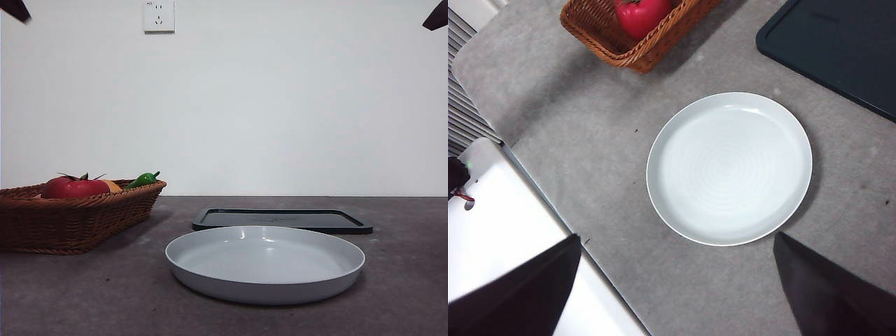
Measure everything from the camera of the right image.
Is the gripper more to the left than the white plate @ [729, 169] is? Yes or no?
Yes
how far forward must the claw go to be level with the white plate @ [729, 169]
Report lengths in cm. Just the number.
23.4
